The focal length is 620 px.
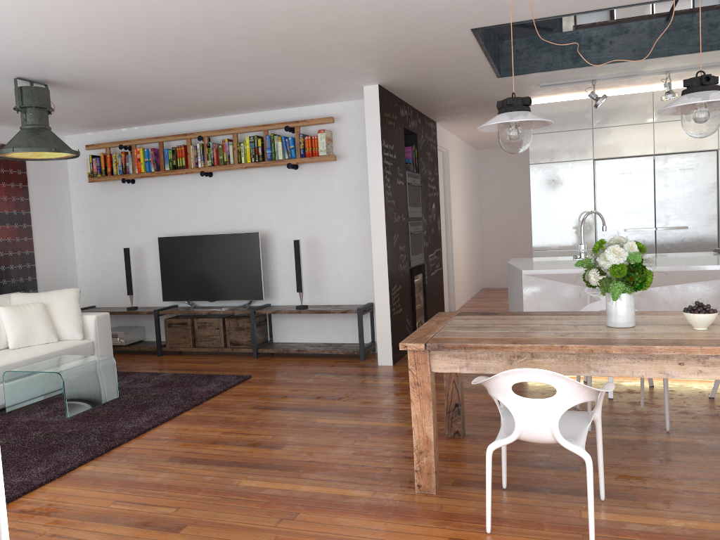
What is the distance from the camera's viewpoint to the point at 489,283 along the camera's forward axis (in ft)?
37.3

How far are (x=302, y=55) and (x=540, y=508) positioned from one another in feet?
10.8

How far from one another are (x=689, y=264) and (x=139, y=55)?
412 cm

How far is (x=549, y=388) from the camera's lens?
464 cm

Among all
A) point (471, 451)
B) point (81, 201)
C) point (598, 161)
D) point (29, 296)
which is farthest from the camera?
point (81, 201)

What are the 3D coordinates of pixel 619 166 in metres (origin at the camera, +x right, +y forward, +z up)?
(2.62, 6.31, 1.04)

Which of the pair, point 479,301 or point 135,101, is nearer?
point 135,101

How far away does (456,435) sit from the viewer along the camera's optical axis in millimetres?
3710

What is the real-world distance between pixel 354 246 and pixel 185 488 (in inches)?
136

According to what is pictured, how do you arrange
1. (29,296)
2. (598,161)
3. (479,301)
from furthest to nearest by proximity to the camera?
(479,301) → (598,161) → (29,296)

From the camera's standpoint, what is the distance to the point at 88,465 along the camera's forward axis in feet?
11.7

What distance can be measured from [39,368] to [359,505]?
296cm

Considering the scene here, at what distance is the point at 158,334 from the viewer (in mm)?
6641

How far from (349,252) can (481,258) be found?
5.62m

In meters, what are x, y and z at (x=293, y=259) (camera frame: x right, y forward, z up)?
(-0.69, 6.47, 0.11)

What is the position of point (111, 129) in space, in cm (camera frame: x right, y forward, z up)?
(-280, 703, 158)

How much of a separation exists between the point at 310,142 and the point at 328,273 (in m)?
1.32

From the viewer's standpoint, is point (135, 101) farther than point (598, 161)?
No

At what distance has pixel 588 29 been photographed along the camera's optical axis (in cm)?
516

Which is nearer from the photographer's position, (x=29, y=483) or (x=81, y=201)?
(x=29, y=483)

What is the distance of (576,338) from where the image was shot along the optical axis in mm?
2795

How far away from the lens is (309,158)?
20.2ft

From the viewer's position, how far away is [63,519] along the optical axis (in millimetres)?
2906
